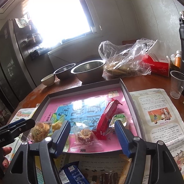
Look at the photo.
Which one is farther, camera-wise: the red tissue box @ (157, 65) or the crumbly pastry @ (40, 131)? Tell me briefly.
The red tissue box is further.

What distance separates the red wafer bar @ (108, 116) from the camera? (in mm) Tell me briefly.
That's 172 millimeters.

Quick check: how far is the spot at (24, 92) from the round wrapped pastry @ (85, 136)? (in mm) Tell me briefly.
roughly 1148 millimeters

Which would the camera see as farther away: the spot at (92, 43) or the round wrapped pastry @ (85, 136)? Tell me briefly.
My answer is the spot at (92, 43).

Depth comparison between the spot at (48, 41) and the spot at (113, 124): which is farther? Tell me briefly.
The spot at (48, 41) is more distant.

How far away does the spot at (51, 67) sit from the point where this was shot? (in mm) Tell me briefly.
Somewhere near 1299 millimeters.

